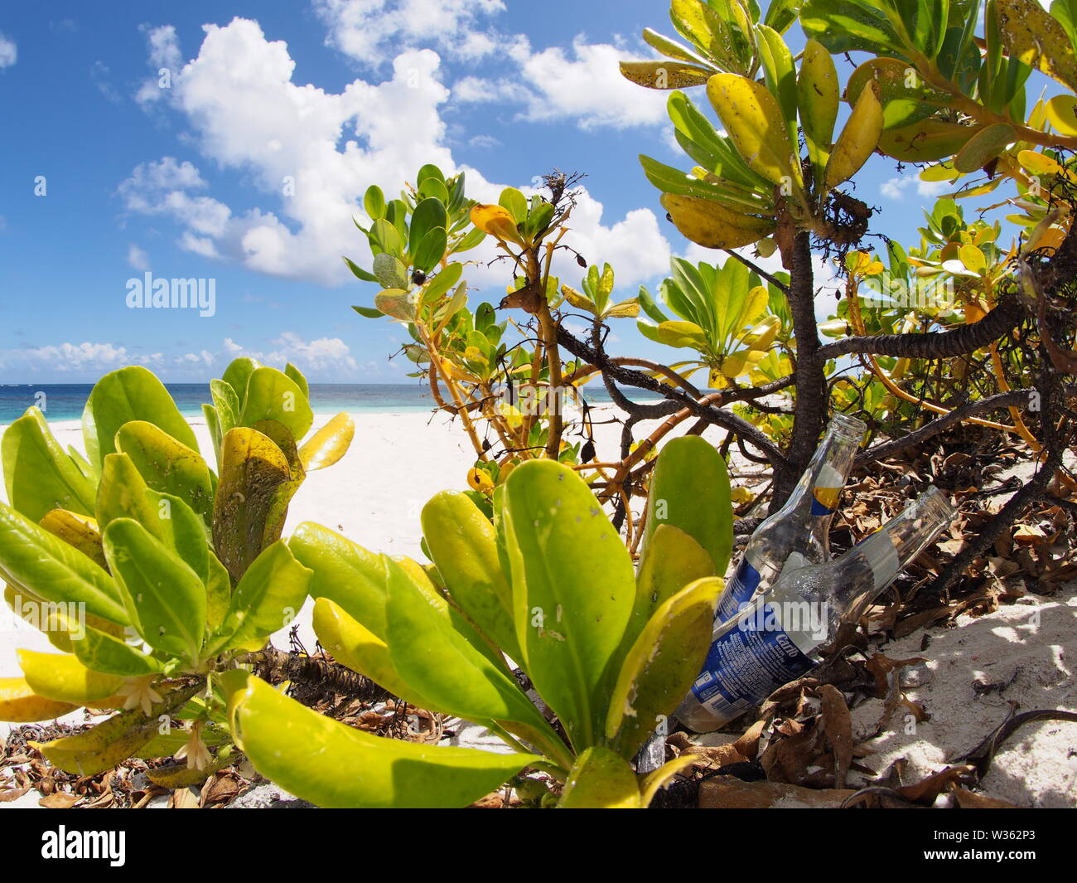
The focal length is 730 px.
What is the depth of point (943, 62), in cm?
42.6
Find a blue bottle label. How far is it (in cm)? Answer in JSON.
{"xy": [749, 664], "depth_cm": 43.3}
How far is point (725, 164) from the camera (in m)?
0.502
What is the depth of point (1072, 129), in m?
0.445
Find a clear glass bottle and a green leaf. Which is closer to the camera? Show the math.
Clear glass bottle: at (804, 617), depth ≈ 44.6 cm
Green leaf: at (356, 759), depth ≈ 29.1 cm
Depths: 29.1 < 44.6
Closer: green leaf
